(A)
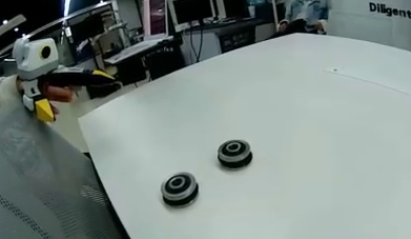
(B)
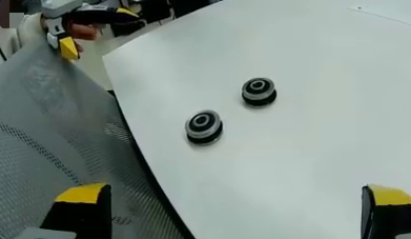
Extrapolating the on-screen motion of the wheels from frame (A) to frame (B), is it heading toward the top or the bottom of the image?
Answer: the top
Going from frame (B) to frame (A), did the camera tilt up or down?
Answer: up
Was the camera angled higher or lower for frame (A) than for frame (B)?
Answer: higher
